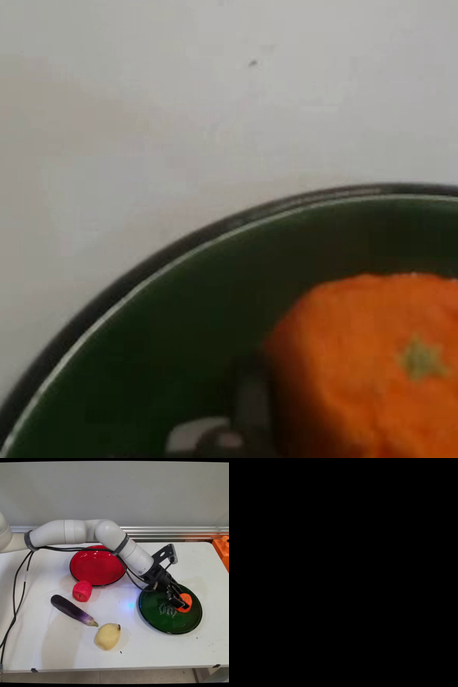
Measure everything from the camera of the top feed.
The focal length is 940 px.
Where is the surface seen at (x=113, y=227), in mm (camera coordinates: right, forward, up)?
(-30, 248, 0)

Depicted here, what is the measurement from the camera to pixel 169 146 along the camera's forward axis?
26.7 cm

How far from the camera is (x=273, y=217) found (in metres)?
0.228

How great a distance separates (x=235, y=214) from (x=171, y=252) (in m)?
0.021

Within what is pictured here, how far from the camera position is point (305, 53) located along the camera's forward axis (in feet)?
0.977

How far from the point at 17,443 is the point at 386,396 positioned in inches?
2.98

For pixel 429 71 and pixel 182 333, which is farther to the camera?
pixel 429 71

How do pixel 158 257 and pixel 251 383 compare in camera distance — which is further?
pixel 158 257

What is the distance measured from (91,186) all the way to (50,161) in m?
0.013

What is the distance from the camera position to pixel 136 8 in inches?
11.59

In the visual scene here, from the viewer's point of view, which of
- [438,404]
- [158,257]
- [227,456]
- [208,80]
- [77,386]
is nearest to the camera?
[227,456]

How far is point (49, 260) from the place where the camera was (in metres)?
0.239

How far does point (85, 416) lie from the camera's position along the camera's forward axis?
200mm

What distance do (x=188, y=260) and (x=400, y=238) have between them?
56mm

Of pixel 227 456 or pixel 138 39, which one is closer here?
pixel 227 456

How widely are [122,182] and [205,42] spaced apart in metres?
0.061

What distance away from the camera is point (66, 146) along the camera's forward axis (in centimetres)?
25.9

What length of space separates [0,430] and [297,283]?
0.078 metres

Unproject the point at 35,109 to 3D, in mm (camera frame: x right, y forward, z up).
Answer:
(-54, 264, 33)

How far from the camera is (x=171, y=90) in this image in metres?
0.278

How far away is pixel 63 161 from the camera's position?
25.6 cm

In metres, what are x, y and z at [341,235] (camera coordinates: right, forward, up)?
(0.028, 0.234, -0.002)

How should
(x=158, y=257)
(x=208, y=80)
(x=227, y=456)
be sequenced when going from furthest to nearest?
(x=208, y=80) > (x=158, y=257) > (x=227, y=456)
